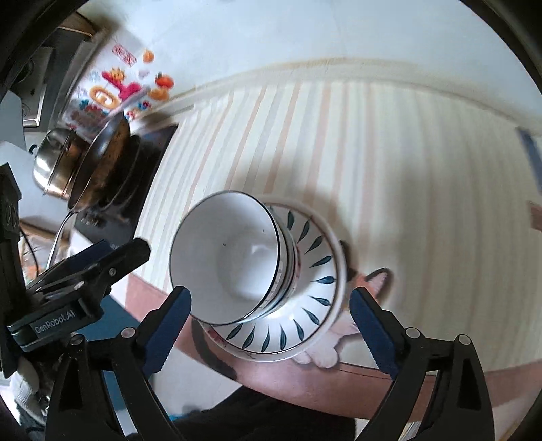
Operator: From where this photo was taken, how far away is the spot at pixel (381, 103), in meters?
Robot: ~0.268 meters.
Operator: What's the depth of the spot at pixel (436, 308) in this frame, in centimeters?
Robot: ~17.6 centimeters.
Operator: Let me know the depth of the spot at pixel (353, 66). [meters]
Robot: ~0.270 meters.
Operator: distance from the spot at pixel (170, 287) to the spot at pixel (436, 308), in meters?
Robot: ~0.400 meters.
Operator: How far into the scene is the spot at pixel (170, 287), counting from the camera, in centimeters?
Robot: ~32.7 centimeters.
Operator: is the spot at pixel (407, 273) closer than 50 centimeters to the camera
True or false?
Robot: True.
